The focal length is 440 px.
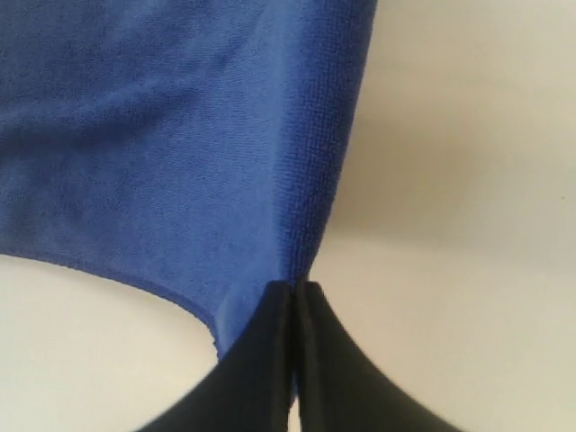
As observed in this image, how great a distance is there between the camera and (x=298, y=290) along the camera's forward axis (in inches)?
4.28

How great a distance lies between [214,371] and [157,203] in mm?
175

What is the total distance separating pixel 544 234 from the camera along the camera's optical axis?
219 mm

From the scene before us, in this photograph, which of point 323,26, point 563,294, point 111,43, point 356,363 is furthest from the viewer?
point 111,43

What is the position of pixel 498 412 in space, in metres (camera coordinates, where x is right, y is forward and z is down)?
(0.101, 0.213, 0.103)

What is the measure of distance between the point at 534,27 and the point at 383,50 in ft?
0.25

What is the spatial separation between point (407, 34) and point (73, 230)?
211 millimetres

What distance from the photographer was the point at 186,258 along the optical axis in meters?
0.23

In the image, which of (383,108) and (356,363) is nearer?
(356,363)

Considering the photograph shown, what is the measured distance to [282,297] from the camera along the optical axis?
0.10 m

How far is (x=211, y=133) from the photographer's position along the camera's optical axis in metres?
0.23

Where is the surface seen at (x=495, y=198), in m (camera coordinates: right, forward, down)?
(0.105, 0.224, 0.001)

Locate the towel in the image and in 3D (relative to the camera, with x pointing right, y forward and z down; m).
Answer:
[179,152], at (-0.058, 0.240, -0.024)

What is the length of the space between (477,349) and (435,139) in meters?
0.11

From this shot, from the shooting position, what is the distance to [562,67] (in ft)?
0.74

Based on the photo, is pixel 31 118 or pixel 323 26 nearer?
pixel 323 26

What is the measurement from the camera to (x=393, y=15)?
240mm

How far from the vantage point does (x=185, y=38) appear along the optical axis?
24.5 cm
